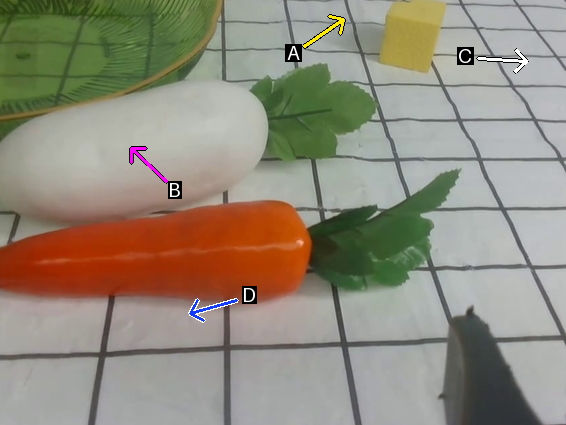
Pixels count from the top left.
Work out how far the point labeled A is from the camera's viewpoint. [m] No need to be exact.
About 0.47 metres
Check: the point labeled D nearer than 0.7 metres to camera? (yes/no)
Yes
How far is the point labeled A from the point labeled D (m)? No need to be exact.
About 0.30 metres
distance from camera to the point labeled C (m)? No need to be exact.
About 0.43 metres
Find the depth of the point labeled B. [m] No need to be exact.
About 0.27 metres
